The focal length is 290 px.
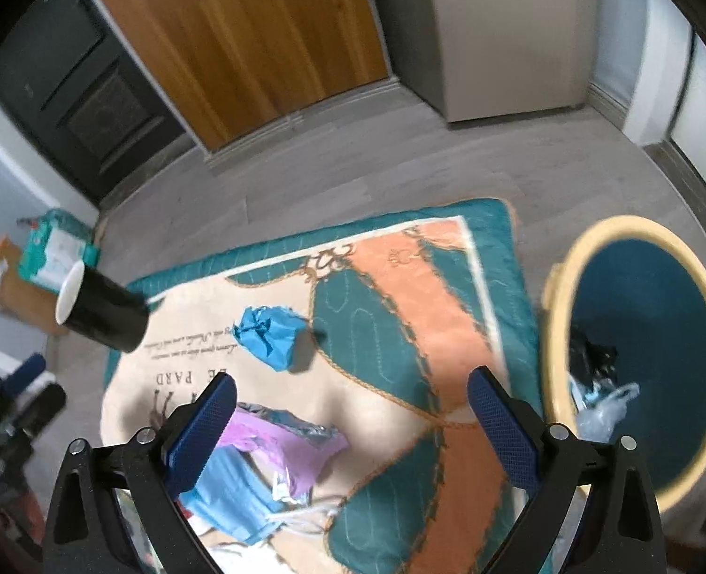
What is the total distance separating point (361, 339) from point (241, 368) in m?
0.115

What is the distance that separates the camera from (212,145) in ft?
2.385

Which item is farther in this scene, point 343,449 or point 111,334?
point 111,334

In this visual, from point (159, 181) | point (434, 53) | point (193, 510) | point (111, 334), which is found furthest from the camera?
point (159, 181)

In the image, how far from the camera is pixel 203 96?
578mm

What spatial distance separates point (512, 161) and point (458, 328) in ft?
1.836

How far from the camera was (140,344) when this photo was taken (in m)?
0.291

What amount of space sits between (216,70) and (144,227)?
62.4 centimetres

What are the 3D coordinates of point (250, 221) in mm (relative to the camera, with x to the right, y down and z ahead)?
(-253, -164, 670)

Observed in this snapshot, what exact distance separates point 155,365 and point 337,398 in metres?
0.227

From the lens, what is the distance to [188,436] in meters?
0.067

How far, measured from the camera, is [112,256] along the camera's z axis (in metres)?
0.858

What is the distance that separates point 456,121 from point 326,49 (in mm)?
402

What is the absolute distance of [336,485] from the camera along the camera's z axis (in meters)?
0.178

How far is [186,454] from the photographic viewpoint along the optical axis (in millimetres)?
64

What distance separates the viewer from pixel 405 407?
0.632 ft

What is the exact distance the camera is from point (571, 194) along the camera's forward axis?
481 mm

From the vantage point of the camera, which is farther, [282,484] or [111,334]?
[111,334]

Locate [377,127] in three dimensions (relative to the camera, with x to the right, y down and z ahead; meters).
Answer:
(0.066, -0.438, 0.709)

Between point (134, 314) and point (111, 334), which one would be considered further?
point (134, 314)

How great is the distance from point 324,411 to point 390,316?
91mm

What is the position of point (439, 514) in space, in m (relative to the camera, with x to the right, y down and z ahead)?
(0.061, 0.158, 0.149)

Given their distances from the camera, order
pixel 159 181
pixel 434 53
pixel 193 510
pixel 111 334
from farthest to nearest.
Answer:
pixel 159 181 > pixel 434 53 > pixel 111 334 > pixel 193 510
